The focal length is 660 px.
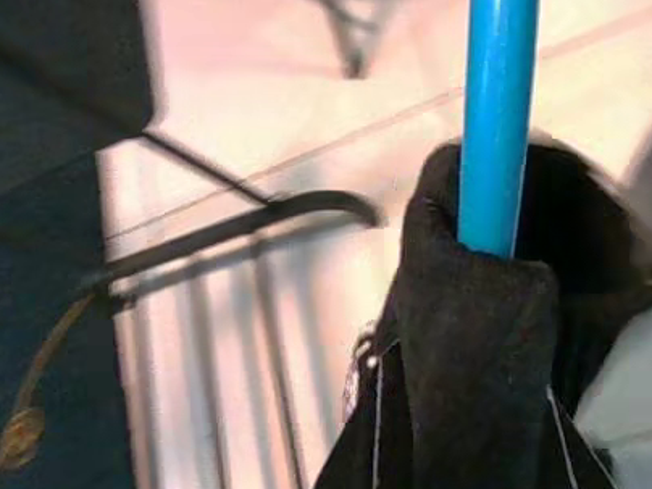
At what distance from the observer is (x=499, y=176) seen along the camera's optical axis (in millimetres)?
71

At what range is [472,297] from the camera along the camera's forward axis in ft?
0.21

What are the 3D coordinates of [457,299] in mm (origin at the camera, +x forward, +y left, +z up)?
(66, -13, -6)

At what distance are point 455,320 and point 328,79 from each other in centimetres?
104.9

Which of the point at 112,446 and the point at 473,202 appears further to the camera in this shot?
the point at 112,446

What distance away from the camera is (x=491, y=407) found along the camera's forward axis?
0.213 feet

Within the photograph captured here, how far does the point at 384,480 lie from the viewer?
0.228 ft

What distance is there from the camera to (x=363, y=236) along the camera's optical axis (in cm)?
95.9

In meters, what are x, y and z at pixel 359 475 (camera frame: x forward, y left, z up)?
(0.071, -0.004, -0.025)

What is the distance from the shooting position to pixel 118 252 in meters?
1.19

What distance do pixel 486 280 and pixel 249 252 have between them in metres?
0.99

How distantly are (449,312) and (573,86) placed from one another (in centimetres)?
91.0

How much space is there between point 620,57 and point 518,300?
36.55 inches

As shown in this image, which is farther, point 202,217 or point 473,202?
point 202,217

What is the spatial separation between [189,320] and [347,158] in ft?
1.17

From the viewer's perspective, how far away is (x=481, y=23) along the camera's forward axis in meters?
0.07

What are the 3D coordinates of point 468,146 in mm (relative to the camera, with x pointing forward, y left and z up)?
(72, -16, 11)

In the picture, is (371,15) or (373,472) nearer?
(373,472)

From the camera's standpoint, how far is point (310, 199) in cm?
96.1

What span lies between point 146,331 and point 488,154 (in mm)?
1088

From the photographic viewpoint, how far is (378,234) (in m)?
0.95
